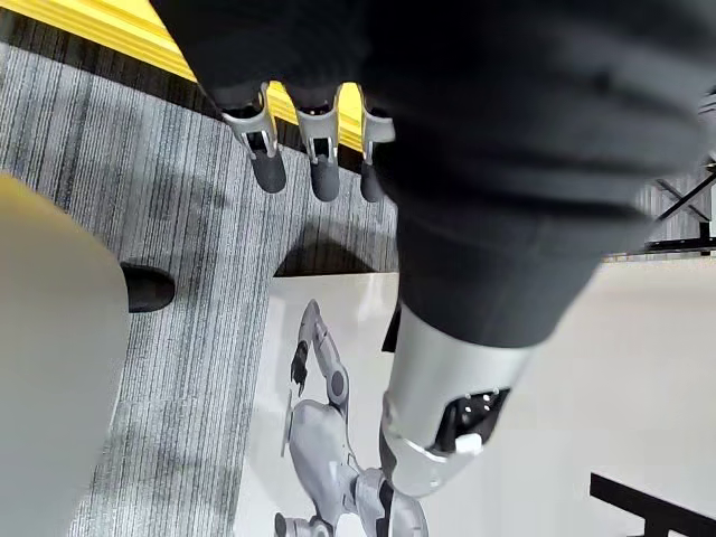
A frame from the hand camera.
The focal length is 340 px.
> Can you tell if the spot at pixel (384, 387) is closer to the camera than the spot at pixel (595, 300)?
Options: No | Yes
No
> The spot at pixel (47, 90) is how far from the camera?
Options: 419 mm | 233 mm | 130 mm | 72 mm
419 mm
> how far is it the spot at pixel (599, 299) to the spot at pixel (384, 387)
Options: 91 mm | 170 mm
170 mm
